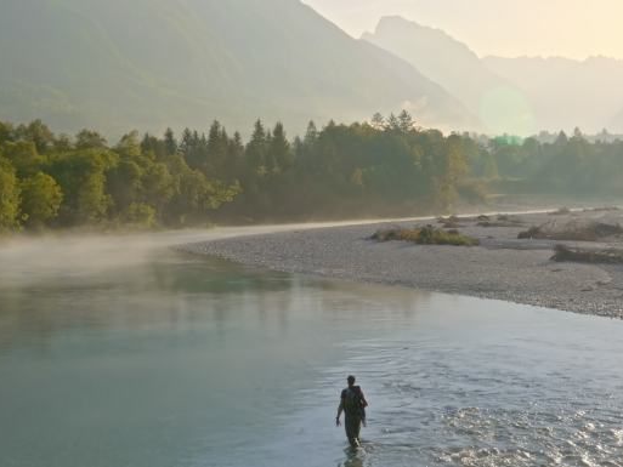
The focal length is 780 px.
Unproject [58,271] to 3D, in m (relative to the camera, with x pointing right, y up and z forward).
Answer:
(-21.10, -3.15, 65.48)

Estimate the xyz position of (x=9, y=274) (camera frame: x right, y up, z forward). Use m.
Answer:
(-24.31, -3.32, 63.01)

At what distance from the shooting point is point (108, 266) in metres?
70.5

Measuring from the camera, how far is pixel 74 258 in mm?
77794

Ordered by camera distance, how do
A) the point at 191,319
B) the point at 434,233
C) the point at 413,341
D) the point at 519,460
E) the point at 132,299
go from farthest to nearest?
the point at 434,233, the point at 132,299, the point at 191,319, the point at 413,341, the point at 519,460

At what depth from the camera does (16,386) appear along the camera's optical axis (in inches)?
1078

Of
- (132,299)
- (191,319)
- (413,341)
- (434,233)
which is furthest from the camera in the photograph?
(434,233)

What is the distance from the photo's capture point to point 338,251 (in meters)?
76.6

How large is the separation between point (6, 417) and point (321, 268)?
137 ft

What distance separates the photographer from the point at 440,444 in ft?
69.0

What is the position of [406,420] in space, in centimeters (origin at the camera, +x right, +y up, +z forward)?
(281, -555, 2327)

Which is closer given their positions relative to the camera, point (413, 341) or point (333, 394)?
point (333, 394)

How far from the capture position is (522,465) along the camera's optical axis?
1939 cm

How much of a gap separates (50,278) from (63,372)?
32.4 metres

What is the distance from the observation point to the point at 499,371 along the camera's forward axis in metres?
28.5

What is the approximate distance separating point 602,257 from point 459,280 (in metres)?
13.0

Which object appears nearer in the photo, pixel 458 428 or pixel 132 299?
pixel 458 428

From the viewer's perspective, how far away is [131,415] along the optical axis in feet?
79.0

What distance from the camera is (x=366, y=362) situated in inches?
1194

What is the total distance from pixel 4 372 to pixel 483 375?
57.9 feet

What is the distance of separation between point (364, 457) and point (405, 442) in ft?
5.16

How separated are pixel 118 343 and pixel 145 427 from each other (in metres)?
12.2

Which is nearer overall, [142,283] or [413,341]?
[413,341]
